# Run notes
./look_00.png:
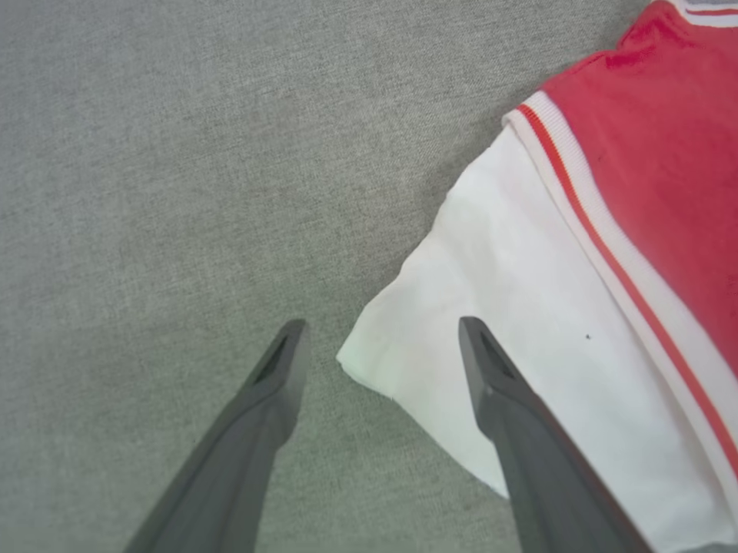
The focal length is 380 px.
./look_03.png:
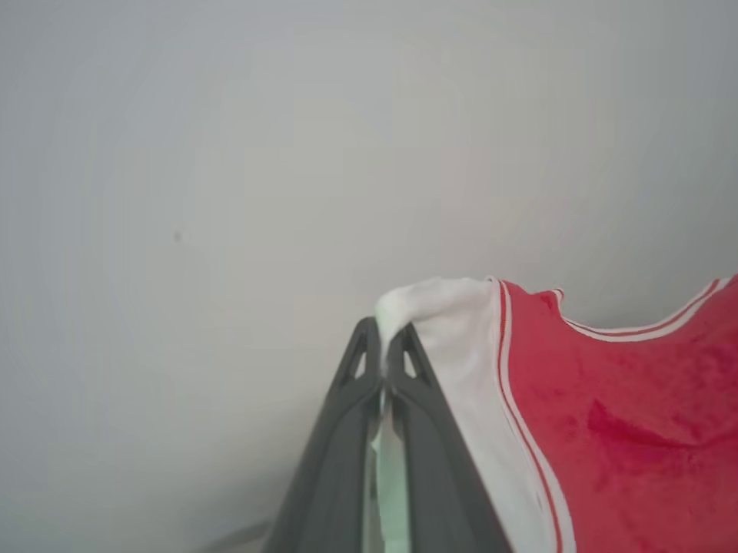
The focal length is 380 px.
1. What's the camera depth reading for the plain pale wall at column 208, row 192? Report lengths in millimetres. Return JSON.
{"value_mm": 319}
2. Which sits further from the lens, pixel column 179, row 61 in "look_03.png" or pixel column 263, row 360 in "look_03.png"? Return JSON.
{"value": "pixel column 263, row 360 in \"look_03.png\""}
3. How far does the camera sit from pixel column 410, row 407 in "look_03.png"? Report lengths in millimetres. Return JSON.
{"value_mm": 72}
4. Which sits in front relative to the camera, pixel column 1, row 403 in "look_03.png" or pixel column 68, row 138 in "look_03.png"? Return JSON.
{"value": "pixel column 68, row 138 in \"look_03.png\""}
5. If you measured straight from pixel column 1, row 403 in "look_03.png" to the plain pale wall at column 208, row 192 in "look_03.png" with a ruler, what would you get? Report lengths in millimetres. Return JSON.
{"value_mm": 288}
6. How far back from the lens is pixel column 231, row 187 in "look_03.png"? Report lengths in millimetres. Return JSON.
{"value_mm": 320}
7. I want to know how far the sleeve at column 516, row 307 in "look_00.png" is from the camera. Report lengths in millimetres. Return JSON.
{"value_mm": 123}
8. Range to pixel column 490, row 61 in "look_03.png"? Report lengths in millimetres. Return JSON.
{"value_mm": 307}
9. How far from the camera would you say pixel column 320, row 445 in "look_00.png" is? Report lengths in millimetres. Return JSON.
{"value_mm": 141}
